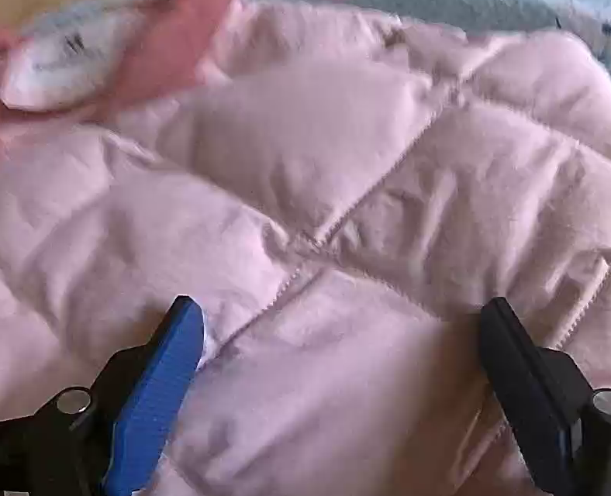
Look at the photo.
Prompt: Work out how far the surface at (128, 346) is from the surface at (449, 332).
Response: approx 0.086 meters

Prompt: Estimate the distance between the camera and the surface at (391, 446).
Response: The surface at (391, 446) sits about 0.100 meters away.

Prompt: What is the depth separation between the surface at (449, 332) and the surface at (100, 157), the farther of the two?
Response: 0.044 meters farther.

